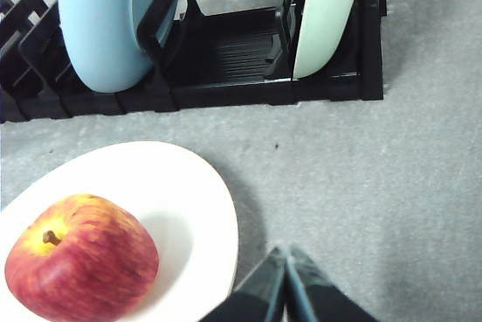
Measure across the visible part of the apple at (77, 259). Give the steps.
Actual size: about 7.3 cm
Opposite edges: (39, 215), (125, 314)
Size in the image = sqrt((125 - 39)^2 + (314 - 215)^2) = 131 px
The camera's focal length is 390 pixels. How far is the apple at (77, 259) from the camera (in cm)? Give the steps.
Distance from the camera = focal length * actual size / size in the image = 390 * 7.3 / 131 = 21.7 cm
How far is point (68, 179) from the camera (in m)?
0.307
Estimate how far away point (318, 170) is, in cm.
27.8
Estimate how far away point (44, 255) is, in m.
0.201
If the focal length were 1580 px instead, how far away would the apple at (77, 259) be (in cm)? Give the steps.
Distance from the camera = focal length * actual size / size in the image = 1580 * 7.3 / 131 = 88.0 cm
